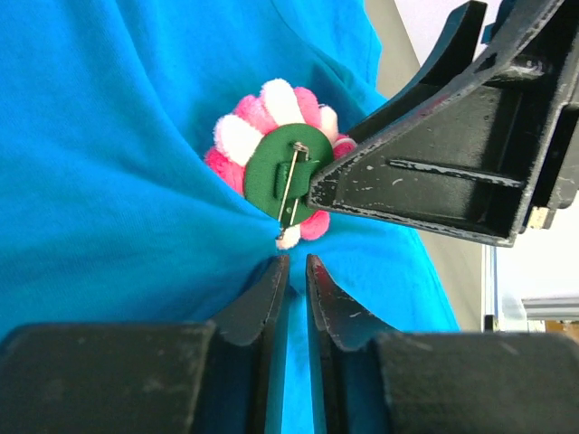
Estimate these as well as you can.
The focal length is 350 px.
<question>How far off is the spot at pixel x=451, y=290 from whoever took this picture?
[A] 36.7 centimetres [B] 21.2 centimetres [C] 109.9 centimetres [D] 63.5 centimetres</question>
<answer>A</answer>
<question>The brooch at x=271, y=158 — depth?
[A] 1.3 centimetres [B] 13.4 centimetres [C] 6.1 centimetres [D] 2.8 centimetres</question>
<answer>B</answer>
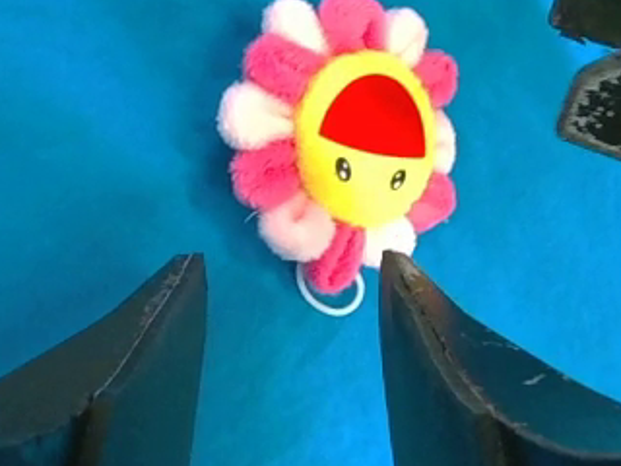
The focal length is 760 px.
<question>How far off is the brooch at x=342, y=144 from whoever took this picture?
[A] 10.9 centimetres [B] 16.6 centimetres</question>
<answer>B</answer>
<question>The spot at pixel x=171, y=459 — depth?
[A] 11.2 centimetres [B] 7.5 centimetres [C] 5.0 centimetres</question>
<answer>A</answer>
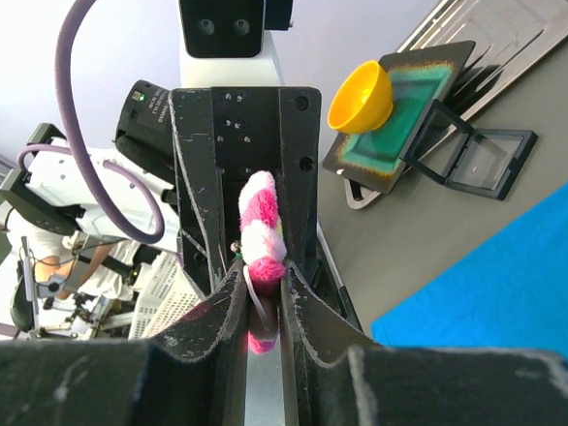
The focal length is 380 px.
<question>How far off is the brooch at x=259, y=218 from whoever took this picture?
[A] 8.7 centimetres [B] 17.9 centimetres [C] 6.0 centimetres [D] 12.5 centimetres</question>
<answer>D</answer>
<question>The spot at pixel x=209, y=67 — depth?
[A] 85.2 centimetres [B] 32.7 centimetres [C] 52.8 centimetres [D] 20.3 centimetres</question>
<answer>D</answer>
